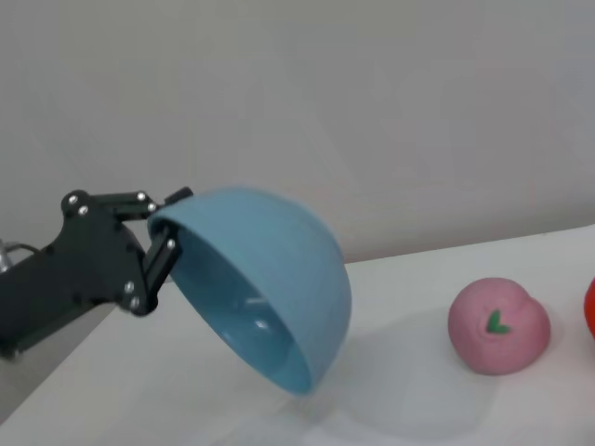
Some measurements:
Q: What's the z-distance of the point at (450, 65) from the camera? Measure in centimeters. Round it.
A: 45 centimeters.
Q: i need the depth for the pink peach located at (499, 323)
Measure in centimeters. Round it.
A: 36 centimeters.
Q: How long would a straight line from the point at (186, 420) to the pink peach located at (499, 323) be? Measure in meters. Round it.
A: 0.31 meters.
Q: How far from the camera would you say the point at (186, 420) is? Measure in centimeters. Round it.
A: 53 centimeters.
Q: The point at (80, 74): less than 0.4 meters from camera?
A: Nope.
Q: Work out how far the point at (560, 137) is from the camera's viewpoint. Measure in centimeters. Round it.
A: 45 centimeters.
